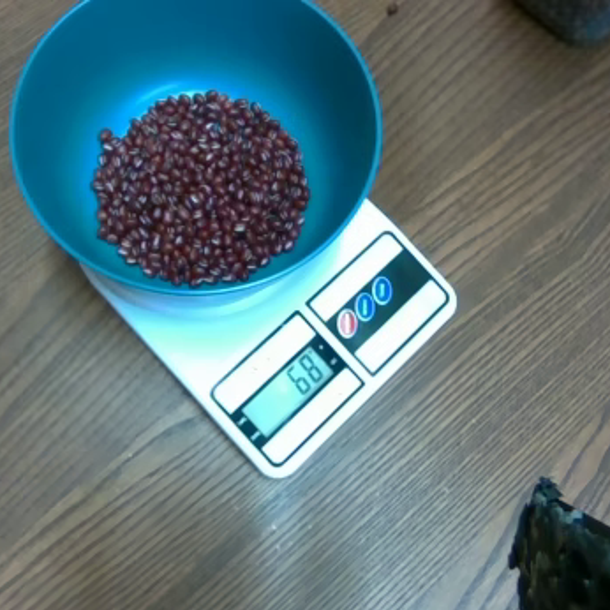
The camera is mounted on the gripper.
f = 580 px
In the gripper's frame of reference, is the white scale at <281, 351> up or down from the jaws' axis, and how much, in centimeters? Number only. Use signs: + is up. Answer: -8.1
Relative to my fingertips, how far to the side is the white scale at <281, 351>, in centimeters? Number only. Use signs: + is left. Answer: -1.6
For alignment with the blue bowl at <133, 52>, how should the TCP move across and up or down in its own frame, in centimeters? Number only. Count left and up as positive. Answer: [+6.3, +6.6]
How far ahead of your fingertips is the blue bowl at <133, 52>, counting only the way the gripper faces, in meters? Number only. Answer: 0.262
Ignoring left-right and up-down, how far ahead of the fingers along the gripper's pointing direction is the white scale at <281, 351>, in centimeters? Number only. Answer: 20.2
